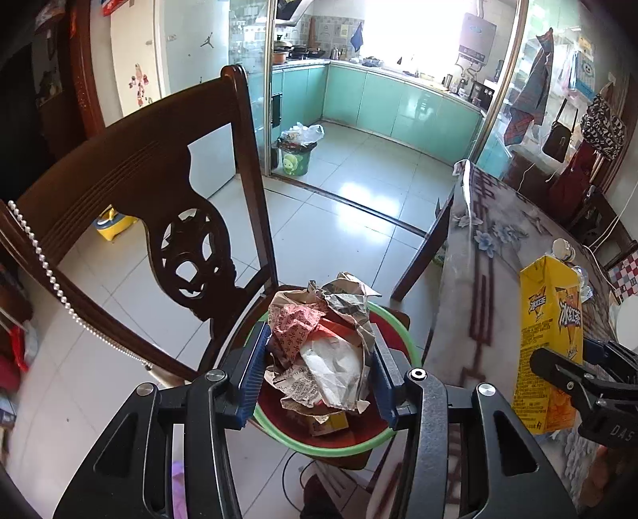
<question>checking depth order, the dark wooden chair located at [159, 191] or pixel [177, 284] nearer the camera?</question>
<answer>Looks like the dark wooden chair located at [159, 191].</answer>
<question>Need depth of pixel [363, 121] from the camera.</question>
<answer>Depth: 2.32 m.</answer>
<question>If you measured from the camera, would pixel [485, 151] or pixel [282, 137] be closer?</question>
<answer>Pretty sure it's pixel [485, 151].</answer>
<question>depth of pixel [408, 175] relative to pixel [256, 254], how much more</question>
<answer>Pixel [408, 175] is farther by 0.65 m.</answer>
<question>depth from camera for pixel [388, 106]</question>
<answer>That's 2.07 m.</answer>
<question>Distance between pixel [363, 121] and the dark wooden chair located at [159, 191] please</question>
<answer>Around 2.62 m.</answer>
